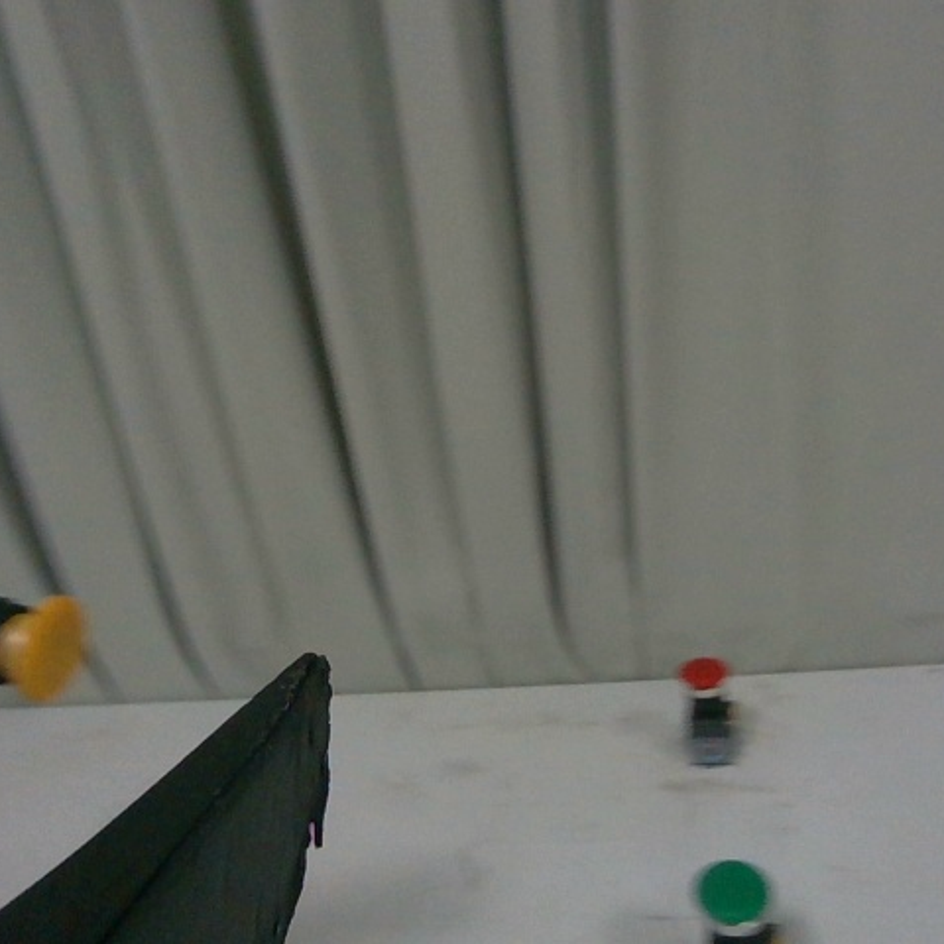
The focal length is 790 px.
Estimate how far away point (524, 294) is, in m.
0.608
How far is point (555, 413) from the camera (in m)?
0.631
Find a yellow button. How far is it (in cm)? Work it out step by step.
Position in the image: (22, 644)
Opposite edges: (16, 617), (76, 671)
Span in the image = sqrt((76 - 16)^2 + (671 - 617)^2) = 81 px
Actual span ≈ 2.9 cm
Depth = focal length * actual span / span in the image = 790 * 2.9 / 81 = 28.3 cm
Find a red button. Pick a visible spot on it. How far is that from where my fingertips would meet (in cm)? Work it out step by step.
Where the fingertips would meet: at (615, 657), depth ≈ 10.0 cm
Red button: at (708, 708), depth ≈ 58.0 cm
Forward = object depth - fingertip depth = 58.0 - 10.0 = 48.0 cm
Right of the fingertips ≈ 10.7 cm
Down from the fingertips ≈ 14.6 cm
Straight-line distance = sqrt(forward^2 + right^2 + down^2) = sqrt(48.0^2 + 10.7^2 + 14.6^2) = 51.3 cm
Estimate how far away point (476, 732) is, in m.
0.687
